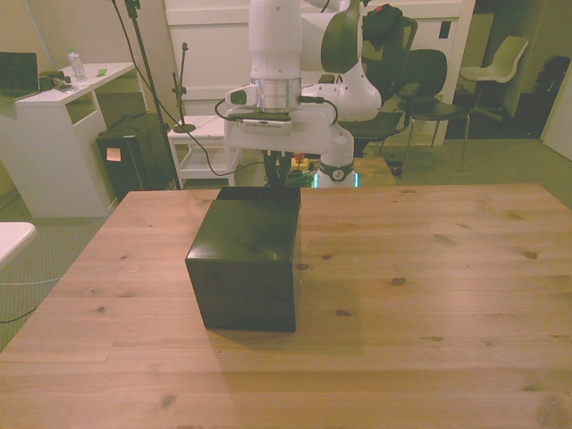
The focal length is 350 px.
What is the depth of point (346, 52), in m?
0.581
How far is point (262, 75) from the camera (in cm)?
55.8
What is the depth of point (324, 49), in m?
0.586
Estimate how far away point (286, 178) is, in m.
0.667
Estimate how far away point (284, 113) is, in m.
0.594
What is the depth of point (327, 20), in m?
0.581
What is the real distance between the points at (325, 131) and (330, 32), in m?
0.160
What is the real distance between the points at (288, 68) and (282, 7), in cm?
8.4
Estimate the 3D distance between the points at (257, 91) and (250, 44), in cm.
7.2
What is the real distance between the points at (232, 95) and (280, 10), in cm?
15.3
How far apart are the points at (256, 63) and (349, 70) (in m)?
0.169
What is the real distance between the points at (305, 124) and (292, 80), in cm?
7.4
